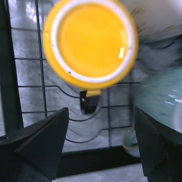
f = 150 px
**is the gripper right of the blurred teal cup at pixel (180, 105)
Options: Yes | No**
No

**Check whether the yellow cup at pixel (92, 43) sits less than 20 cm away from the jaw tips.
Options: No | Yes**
Yes

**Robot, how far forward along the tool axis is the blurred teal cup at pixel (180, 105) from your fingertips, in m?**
0.010 m

